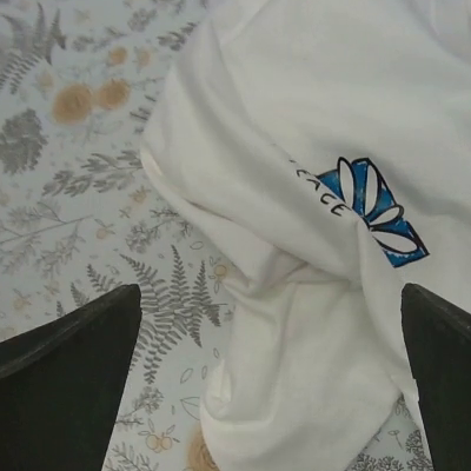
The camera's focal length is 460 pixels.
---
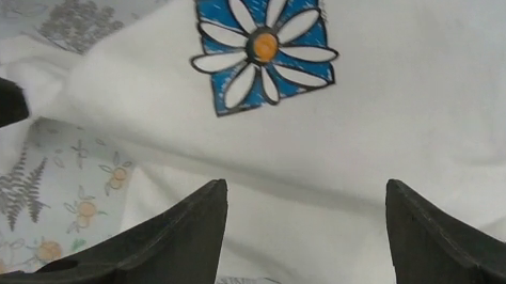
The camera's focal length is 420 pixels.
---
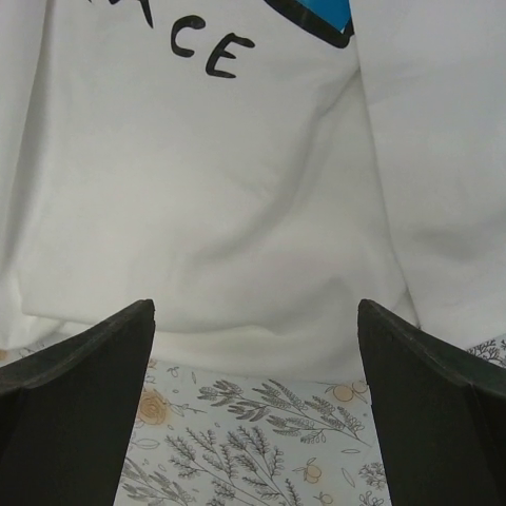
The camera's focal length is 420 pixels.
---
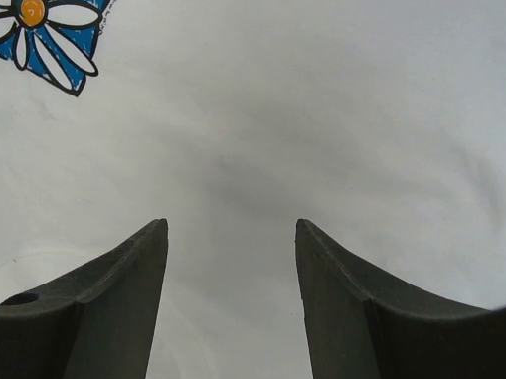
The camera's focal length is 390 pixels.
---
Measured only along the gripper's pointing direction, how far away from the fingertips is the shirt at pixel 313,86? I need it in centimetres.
The forward offset of the shirt at pixel 313,86 from the gripper's fingertips along the gripper's pointing direction is 7.0 cm.
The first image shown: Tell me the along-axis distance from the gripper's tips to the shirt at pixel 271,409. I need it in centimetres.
The forward offset of the shirt at pixel 271,409 from the gripper's fingertips along the gripper's pointing direction is 2.4 cm.
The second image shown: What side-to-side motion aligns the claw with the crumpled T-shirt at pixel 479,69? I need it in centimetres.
Centering the tool tip on the crumpled T-shirt at pixel 479,69 calls for a sideways translation of 10.5 cm right.
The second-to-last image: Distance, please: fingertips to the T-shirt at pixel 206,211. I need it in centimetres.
The Euclidean distance from the gripper fingertips to the T-shirt at pixel 206,211 is 11.2 cm.
